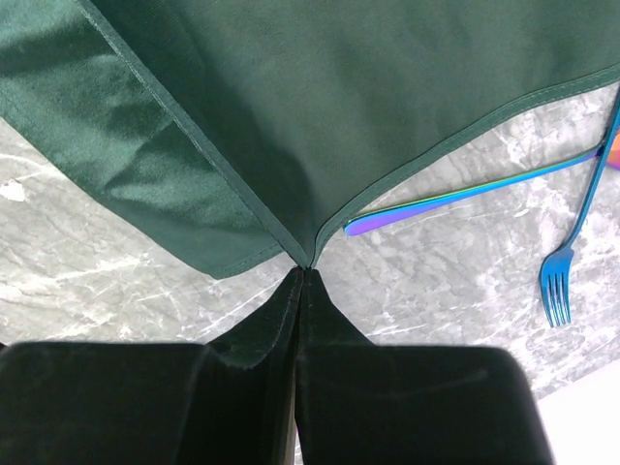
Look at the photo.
What depth does the camera see pixel 289,135 at?
Answer: 0.170 m
From this vantage point, how far off is pixel 210,273?
Answer: 0.202 m
Tell me whether pixel 526,183 is closer to the camera than pixel 521,77. Yes or no?
Answer: no
Give me the depth of pixel 494,18.
Answer: 0.165 m
Going by depth from the camera, is pixel 65,231 the nearer one relative to pixel 357,242? Yes or no?
Answer: yes
Kindly provide the distance between pixel 289,135 and pixel 210,273.
Answer: 0.085 m
